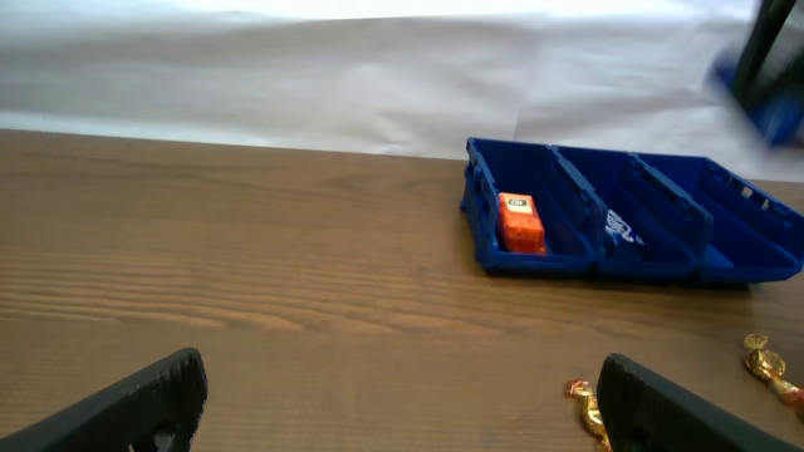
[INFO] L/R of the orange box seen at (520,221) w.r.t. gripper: right
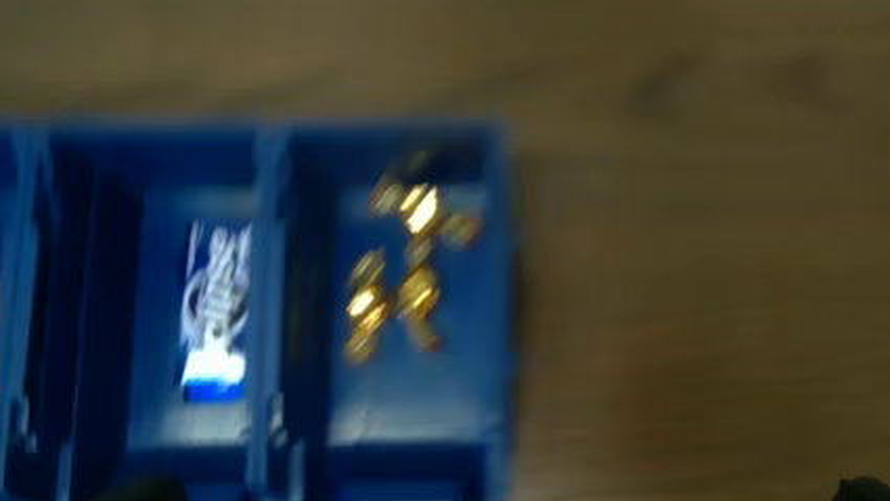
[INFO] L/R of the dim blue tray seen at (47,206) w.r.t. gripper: left
